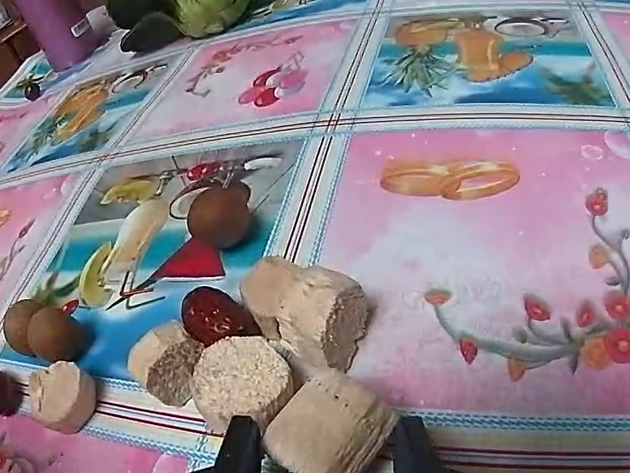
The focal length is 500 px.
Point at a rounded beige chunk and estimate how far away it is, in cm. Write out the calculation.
Position in the image: (239, 375)
Edge pixels: (191, 388), (292, 378)
Apparent size = √((292 - 191)² + (388 - 378)²) = 101 px
True size ≈ 2.9 cm
Distance from the camera = focal length · true size / apparent size = 500 · 2.9 / 101 = 14.4 cm
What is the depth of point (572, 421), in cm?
11.9
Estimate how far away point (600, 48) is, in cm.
22.5
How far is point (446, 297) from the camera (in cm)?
15.4
